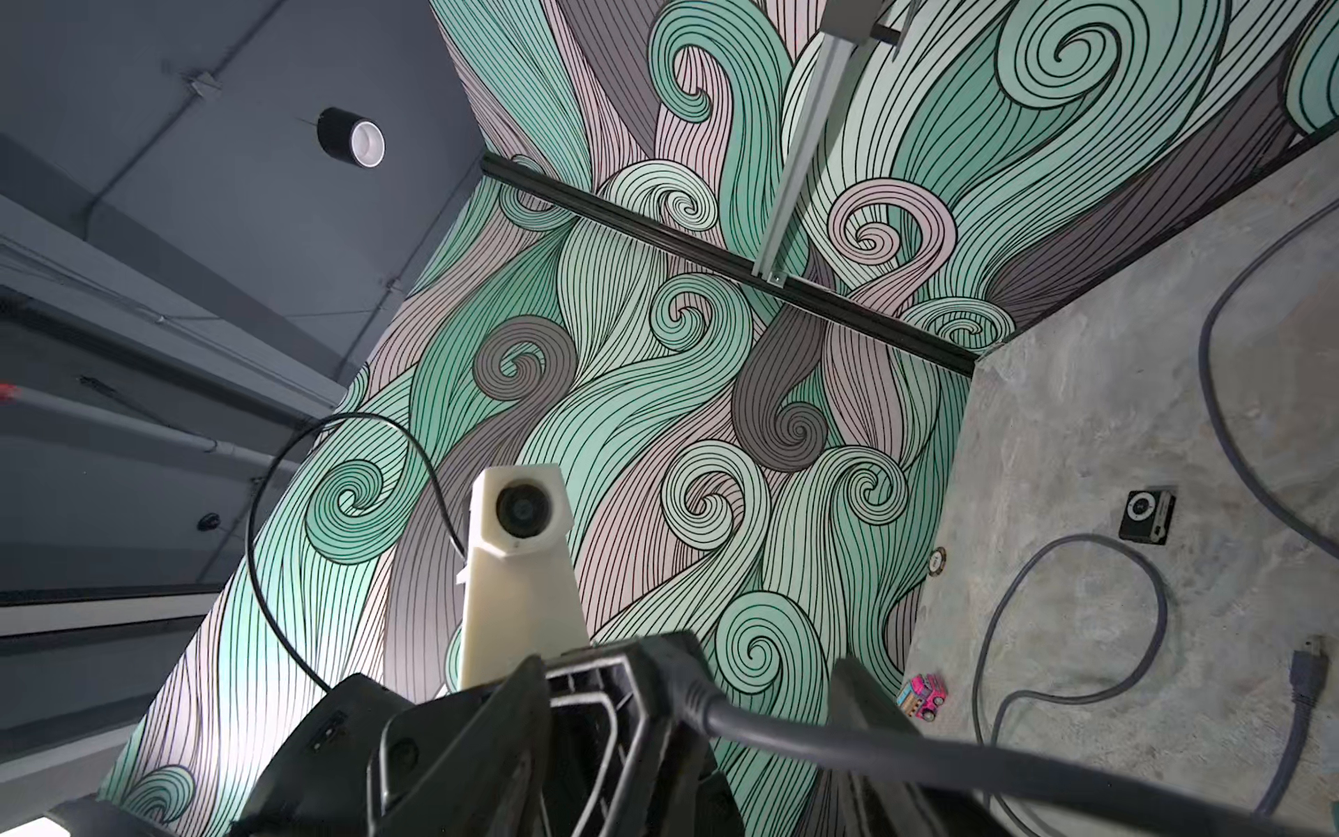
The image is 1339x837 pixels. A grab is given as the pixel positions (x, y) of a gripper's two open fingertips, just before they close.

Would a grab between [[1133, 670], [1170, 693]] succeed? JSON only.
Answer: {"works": true}

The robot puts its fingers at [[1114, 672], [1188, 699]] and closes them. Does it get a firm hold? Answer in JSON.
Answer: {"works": true}

